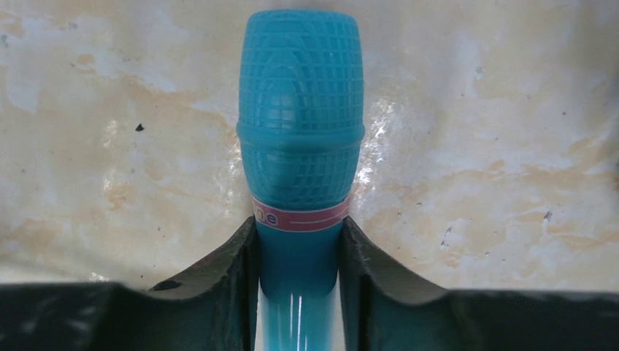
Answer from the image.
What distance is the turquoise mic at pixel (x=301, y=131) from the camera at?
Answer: about 10.2 cm
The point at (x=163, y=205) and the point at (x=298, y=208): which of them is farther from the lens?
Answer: the point at (x=163, y=205)
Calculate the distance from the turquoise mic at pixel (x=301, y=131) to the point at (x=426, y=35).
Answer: about 7.1 cm
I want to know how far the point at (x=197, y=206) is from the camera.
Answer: about 14.8 cm
